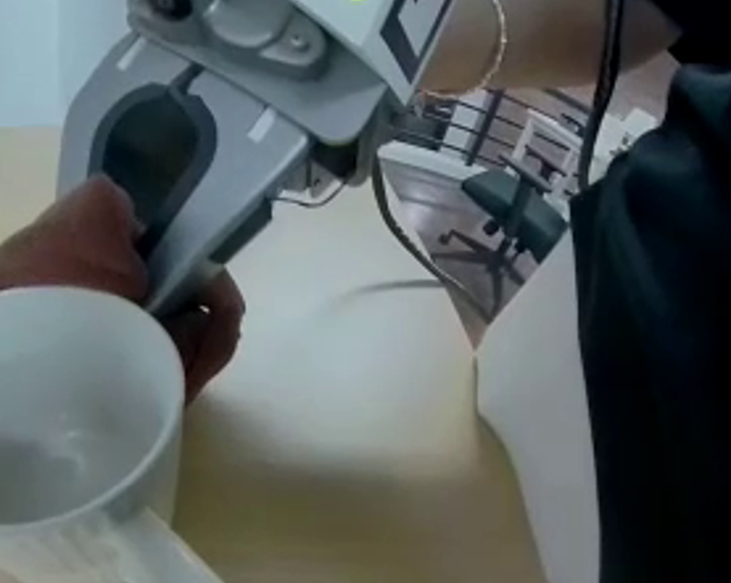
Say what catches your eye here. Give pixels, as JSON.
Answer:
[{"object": "mug", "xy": [38, 436]}]

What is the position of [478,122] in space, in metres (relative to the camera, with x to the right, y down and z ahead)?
(0.852, -1.207, 3.104)

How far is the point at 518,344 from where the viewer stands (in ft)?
0.888

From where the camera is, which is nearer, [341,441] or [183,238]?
[183,238]

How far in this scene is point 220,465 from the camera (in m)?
0.172

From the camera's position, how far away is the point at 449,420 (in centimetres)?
26.1

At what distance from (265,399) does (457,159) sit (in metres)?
3.241

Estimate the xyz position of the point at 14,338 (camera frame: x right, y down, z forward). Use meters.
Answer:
(-0.109, 0.009, 0.094)

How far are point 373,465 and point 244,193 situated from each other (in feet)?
0.507

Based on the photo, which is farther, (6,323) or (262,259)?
(262,259)

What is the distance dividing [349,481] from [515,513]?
10.8cm

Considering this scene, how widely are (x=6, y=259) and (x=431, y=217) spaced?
2464 millimetres

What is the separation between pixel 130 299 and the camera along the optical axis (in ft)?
0.396

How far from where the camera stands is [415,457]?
0.227m

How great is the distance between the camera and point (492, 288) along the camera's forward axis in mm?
2089

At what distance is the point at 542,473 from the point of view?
9.00 inches

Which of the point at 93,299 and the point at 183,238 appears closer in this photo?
the point at 93,299

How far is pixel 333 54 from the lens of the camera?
0.453 feet
